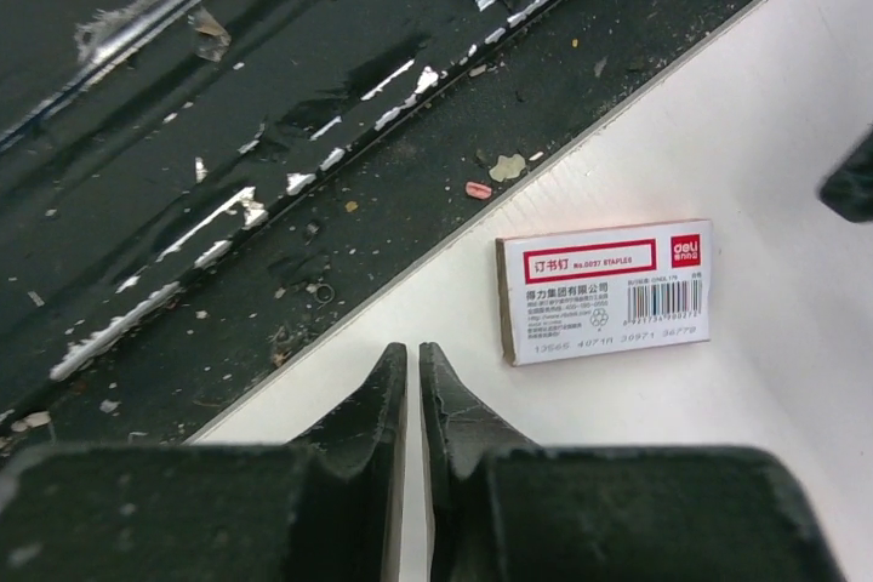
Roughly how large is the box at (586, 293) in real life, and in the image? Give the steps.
Actual size ≈ 6.8 cm
Edges: (499, 303), (709, 281)
Size in the image = √((709 − 499)² + (303 − 281)²) = 211 px
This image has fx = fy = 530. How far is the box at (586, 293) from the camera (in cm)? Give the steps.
Distance from the camera = focal length × actual size ÷ size in the image = 530 × 6.8 ÷ 211 = 17.1 cm
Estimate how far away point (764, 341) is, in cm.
18.3
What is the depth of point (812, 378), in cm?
18.7
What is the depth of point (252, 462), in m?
0.034
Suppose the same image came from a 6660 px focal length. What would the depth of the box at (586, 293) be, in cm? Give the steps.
Distance from the camera = focal length × actual size ÷ size in the image = 6660 × 6.8 ÷ 211 = 214.6 cm
